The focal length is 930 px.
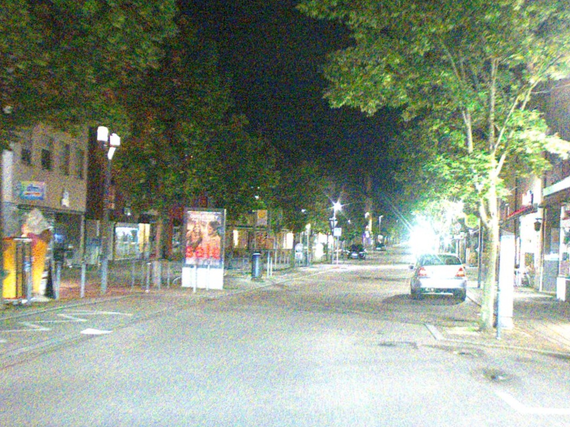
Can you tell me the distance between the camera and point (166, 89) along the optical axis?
3040 cm

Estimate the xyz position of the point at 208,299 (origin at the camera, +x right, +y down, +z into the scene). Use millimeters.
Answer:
(-2237, 2375, 27145)

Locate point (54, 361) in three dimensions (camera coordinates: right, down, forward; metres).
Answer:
(-2.93, 1.79, 11.85)

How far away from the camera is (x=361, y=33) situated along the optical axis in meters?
16.3

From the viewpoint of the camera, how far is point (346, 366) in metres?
12.2

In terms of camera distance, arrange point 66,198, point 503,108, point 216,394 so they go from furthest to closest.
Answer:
1. point 66,198
2. point 503,108
3. point 216,394

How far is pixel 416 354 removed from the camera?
1390 centimetres

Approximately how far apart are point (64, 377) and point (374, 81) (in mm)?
7697

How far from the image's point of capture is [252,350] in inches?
542

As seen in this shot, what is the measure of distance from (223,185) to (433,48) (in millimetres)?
25558

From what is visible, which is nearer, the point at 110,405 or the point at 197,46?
the point at 110,405

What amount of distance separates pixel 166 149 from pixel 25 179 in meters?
8.70

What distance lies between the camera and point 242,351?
44.7ft

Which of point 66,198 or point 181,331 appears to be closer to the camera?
point 181,331

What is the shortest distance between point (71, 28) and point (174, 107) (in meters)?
13.2

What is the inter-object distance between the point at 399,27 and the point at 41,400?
972cm

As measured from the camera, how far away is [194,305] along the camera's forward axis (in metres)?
24.3

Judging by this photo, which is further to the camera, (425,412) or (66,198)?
(66,198)

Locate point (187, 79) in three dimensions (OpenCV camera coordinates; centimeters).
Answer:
(-313, -412, 3034)

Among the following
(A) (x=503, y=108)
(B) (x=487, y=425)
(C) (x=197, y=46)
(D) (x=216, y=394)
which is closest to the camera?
(B) (x=487, y=425)

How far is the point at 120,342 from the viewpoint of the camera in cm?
1443

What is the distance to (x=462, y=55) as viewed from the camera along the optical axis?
1792 centimetres

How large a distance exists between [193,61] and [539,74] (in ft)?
55.0
